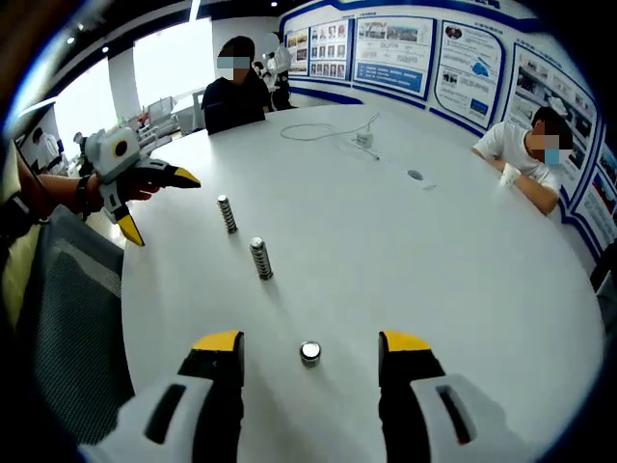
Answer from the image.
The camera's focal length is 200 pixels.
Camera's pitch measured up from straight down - 44 deg
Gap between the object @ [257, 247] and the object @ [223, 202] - 0.081 meters
